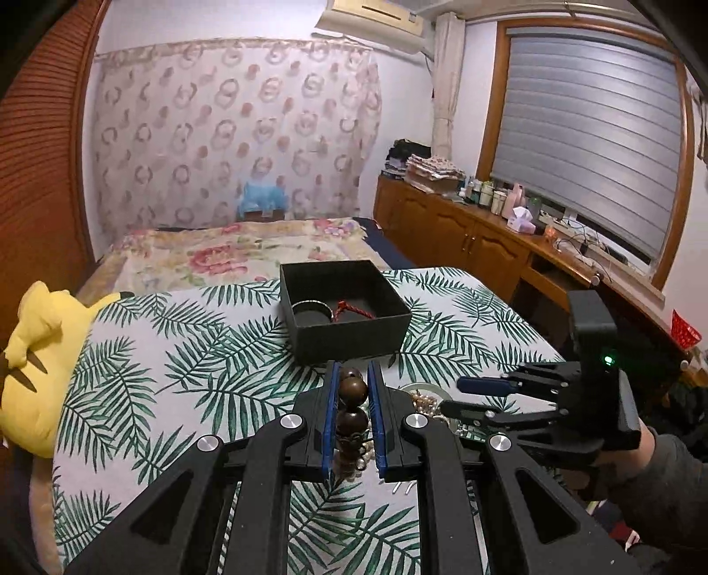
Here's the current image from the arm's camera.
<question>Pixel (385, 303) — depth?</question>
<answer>0.35 metres</answer>
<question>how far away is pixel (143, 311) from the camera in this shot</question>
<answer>0.30 metres</answer>
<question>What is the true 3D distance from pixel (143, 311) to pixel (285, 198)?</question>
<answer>1.88 metres</answer>
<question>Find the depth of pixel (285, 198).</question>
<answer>1.98 metres</answer>
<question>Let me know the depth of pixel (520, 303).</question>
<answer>1.29 metres</answer>
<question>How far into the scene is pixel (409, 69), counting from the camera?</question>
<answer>1.68 metres</answer>
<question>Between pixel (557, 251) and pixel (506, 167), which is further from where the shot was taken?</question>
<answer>Pixel (506, 167)</answer>
